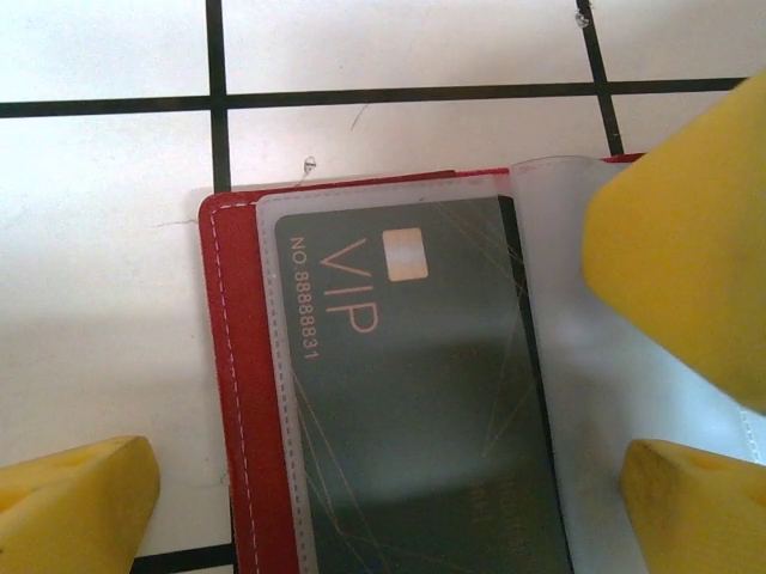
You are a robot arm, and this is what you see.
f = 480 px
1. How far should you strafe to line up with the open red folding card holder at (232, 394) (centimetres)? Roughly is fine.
Probably 3 cm left.
